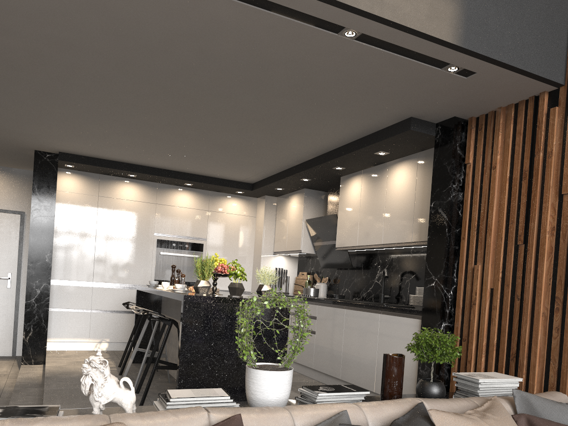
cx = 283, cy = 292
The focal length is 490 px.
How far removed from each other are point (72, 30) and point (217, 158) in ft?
8.95

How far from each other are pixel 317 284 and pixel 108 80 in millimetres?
3639

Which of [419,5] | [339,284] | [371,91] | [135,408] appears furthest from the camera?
[339,284]

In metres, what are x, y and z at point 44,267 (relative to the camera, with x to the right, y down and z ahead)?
(-2.85, -0.29, 5.77)

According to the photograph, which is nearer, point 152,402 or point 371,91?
point 371,91

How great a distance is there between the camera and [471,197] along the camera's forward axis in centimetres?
368

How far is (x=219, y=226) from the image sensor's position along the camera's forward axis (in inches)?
276

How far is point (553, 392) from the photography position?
2.56 meters

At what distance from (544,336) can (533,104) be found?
5.04 feet

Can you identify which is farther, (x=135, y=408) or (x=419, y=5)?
(x=419, y=5)

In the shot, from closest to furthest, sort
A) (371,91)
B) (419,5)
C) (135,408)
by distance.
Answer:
(135,408) → (419,5) → (371,91)

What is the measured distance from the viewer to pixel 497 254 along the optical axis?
3407mm

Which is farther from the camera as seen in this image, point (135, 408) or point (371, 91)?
point (371, 91)

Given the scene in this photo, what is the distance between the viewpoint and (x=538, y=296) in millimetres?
3095

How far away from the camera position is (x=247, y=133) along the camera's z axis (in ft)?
14.7

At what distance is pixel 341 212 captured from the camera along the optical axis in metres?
5.44

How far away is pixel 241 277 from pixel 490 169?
6.72ft

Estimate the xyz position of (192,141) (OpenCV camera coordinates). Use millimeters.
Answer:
(-915, -1507, 4867)

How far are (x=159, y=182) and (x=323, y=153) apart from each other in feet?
8.67

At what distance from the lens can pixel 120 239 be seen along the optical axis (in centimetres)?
644

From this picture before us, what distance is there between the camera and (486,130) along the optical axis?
3.58m

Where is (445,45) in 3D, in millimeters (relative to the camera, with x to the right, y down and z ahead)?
(881, -1347, 2655)

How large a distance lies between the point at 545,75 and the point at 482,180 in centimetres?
82
